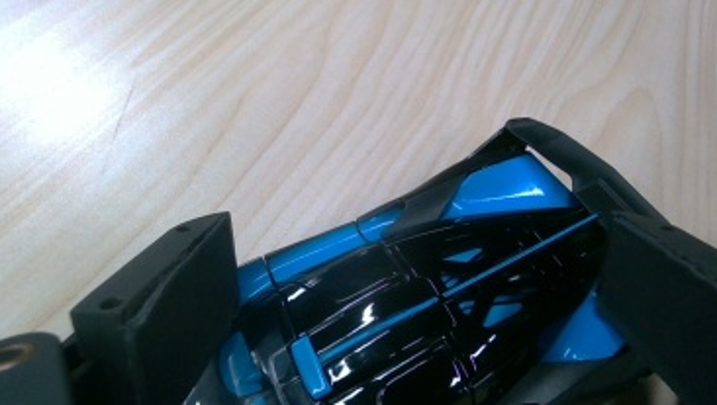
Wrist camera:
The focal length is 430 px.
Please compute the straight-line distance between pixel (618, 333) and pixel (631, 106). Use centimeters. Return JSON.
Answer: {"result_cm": 11.9}
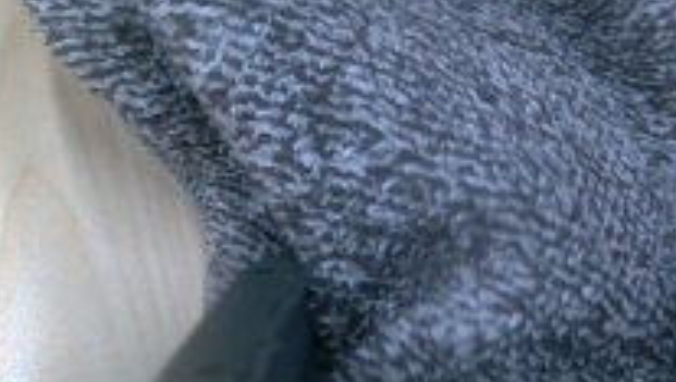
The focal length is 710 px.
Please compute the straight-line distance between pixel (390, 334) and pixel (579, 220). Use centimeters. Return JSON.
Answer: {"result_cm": 2.9}
